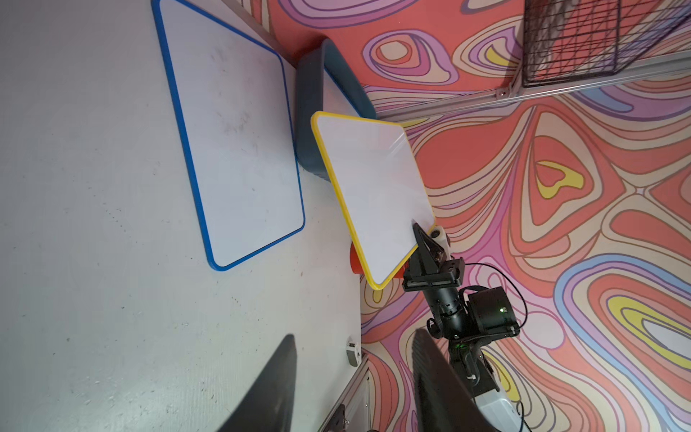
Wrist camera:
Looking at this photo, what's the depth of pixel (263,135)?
0.390 metres, roughly.

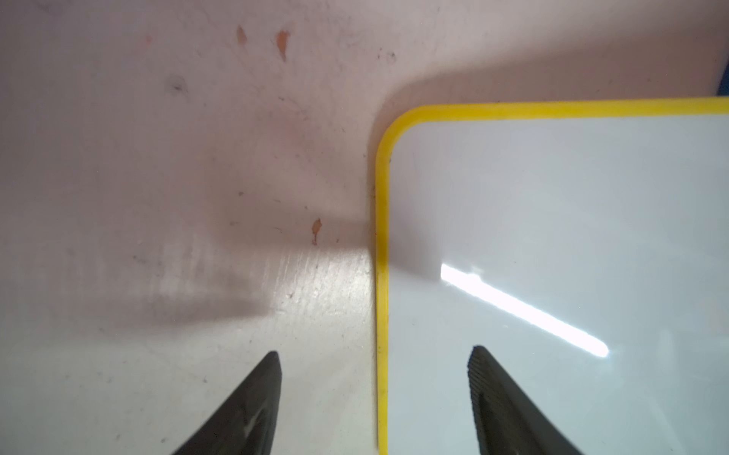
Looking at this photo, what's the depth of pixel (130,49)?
0.072 metres, roughly.

